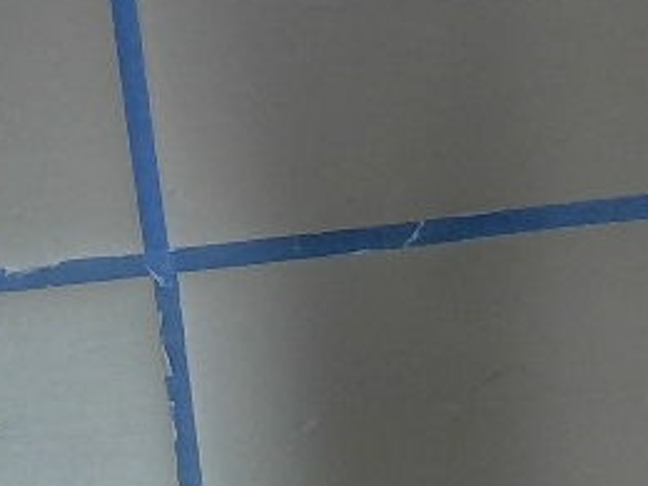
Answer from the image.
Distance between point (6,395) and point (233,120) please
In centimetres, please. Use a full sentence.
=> A string stretched from point (6,395) to point (233,120) would measure 14.6 centimetres.
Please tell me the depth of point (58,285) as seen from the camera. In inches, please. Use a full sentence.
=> Along the camera's viewing axis, point (58,285) is 18.4 inches out.
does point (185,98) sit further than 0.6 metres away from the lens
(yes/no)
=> no
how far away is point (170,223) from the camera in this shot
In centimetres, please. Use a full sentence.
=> From the lens, point (170,223) is about 46.8 centimetres away.
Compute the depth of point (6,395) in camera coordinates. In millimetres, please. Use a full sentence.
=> The camera sees point (6,395) at a depth of 468 millimetres.
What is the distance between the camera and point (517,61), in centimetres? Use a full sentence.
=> From the lens, point (517,61) is about 47.2 centimetres away.
